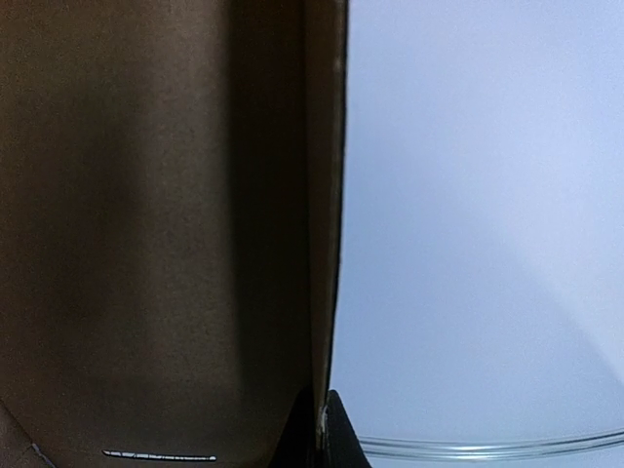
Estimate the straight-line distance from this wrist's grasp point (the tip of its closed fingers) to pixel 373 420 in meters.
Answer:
0.589

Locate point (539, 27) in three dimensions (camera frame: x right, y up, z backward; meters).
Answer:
(0.366, 0.331, -0.381)

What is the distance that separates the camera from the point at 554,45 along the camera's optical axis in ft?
1.250

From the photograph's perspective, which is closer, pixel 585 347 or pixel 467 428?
pixel 585 347

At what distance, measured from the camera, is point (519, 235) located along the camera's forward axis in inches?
18.00

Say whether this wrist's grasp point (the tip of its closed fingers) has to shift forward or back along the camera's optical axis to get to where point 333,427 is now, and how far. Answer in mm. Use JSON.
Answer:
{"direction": "back", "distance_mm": 23}

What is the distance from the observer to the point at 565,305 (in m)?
0.455

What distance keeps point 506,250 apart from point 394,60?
1.121ft

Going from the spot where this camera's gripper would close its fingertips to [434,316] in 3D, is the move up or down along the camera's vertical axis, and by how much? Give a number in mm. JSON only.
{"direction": "down", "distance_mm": 86}

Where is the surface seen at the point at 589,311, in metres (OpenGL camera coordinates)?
(0.497, -0.143, -0.445)

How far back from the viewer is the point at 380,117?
1.552ft

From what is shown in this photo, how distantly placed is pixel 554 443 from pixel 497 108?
2.304ft

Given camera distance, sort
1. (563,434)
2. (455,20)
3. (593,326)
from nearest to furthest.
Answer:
(455,20), (593,326), (563,434)

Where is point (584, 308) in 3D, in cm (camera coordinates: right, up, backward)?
(48.3, -13.6, -44.6)

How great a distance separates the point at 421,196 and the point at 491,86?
0.209 meters

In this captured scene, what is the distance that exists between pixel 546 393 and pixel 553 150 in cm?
45.6

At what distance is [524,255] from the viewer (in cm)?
46.0

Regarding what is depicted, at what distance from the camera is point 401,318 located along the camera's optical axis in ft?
1.721

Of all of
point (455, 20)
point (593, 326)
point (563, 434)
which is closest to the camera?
point (455, 20)

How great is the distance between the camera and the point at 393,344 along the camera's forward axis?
1.760ft

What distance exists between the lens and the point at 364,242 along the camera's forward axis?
0.515 m

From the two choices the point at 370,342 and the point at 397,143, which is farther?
the point at 370,342

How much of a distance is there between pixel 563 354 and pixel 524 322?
0.126 meters

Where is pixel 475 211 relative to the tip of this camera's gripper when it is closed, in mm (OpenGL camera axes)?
(245, 85, -374)

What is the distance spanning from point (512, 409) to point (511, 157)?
0.478 meters

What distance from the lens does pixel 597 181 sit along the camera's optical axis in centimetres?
40.7
